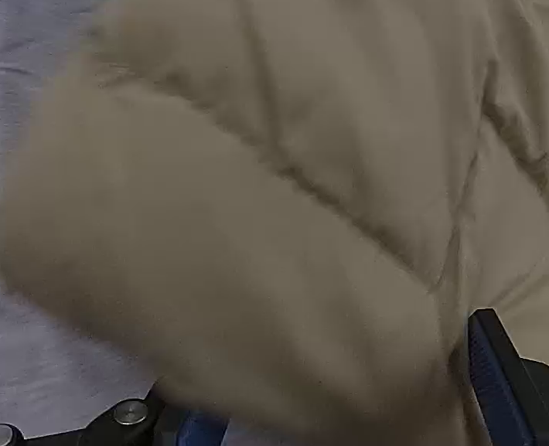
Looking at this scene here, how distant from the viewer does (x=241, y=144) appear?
0.332 feet

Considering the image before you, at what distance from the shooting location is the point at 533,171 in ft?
0.465

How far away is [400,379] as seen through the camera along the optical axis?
106 mm

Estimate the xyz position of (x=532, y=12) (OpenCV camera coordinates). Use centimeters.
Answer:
(9.1, -7.6, 14.1)

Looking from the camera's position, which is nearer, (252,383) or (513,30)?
(252,383)

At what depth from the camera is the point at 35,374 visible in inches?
5.75

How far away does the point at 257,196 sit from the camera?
0.326 feet

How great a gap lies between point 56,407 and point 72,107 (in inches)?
4.27

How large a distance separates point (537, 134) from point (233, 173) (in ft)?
0.347

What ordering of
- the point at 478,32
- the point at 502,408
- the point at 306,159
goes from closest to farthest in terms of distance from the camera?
1. the point at 502,408
2. the point at 306,159
3. the point at 478,32

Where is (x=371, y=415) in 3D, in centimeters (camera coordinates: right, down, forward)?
(2.2, 4.7, 10.6)

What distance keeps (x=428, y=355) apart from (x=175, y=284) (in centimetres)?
6.3

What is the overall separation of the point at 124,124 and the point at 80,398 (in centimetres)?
10.7

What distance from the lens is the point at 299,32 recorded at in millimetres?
101

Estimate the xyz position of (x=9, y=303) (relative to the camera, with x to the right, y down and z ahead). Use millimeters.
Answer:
(-94, 29, 147)

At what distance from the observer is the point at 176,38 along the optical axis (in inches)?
3.74

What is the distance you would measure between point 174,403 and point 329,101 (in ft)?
0.238

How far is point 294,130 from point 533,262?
3.83 inches

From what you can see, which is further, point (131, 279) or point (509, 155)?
point (509, 155)

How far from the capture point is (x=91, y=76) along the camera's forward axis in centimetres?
9.6

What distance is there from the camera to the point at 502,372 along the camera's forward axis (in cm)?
8.5

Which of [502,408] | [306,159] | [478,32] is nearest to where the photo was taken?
[502,408]

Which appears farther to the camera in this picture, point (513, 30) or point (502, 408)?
point (513, 30)
